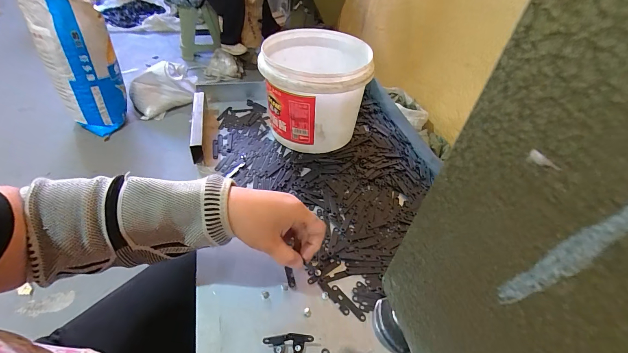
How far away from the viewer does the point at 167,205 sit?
30.9 centimetres

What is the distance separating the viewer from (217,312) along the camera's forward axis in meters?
0.341

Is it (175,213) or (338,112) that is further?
(338,112)

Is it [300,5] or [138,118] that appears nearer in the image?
[138,118]

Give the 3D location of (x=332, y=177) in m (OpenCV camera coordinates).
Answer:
(0.030, 0.002, 0.511)

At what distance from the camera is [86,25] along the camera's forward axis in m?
1.424

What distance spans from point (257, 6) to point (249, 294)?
2.467 m

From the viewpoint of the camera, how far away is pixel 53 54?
4.725 ft

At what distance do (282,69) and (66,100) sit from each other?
170.9 cm

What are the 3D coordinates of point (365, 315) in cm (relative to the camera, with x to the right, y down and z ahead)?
(6.0, 16.2, 35.3)

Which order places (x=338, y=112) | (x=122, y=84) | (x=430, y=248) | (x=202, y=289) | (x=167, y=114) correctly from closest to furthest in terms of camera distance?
(x=430, y=248) < (x=202, y=289) < (x=338, y=112) < (x=122, y=84) < (x=167, y=114)

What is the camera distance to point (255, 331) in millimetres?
329

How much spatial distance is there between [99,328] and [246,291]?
0.328 metres

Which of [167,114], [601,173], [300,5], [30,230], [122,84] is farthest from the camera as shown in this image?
[300,5]

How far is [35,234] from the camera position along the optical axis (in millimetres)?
286

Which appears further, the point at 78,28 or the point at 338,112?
the point at 78,28

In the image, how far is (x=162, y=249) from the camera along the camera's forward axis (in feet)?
1.091

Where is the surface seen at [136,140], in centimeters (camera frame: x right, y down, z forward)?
(-109.7, -22.3, 188.4)

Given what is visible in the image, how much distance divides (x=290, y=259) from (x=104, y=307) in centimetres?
39.0

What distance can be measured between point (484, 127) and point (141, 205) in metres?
0.323

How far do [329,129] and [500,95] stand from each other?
0.461 m

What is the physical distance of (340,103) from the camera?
47.6 cm

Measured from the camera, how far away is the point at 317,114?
1.620 feet
